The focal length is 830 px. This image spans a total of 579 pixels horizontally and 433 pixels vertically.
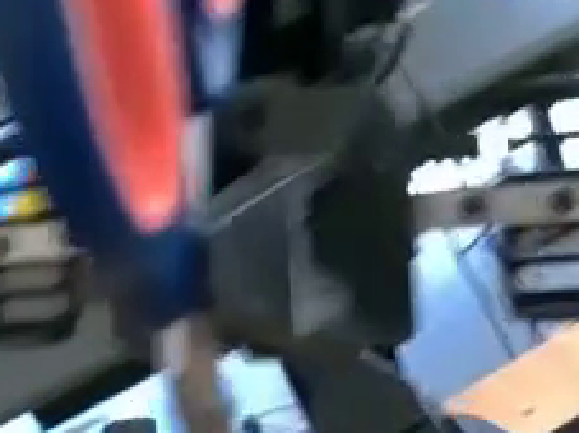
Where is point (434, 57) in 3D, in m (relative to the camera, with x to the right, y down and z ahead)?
(0.150, -0.164, 0.901)

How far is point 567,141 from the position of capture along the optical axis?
8.00 inches

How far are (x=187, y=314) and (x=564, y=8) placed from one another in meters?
0.84

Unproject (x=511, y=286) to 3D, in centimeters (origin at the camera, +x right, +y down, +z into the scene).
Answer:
(5.3, 1.7, 20.1)

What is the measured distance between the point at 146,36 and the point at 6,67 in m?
0.02

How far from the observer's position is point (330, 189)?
180 millimetres

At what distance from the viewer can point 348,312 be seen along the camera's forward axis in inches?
7.18

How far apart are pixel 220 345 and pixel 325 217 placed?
49 millimetres

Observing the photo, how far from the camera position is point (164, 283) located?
4.84 inches

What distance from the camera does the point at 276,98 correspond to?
0.19 meters

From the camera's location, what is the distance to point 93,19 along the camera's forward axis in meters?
0.10

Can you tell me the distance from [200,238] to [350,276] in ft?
0.20

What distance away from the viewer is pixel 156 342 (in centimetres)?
13.2

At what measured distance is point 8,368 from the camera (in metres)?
0.83

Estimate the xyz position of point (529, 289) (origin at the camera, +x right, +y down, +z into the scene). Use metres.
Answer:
(0.056, 0.018, 0.199)

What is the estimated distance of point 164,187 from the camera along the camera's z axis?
11.7 cm
